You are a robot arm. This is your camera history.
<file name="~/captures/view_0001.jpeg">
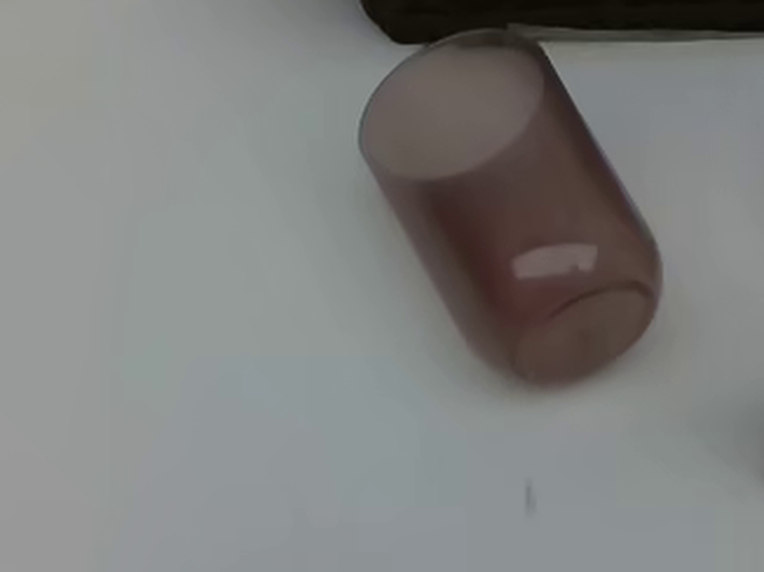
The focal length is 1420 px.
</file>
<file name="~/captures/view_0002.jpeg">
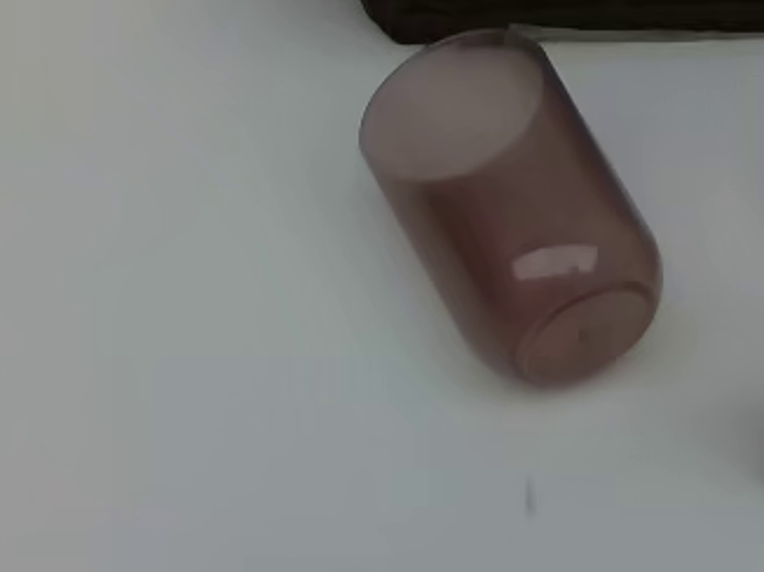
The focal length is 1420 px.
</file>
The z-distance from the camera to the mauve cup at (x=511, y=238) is 40.5 centimeters.
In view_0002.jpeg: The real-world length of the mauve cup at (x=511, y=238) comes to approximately 11.3 centimeters.
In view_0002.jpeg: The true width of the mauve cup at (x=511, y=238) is 6.0 centimeters.
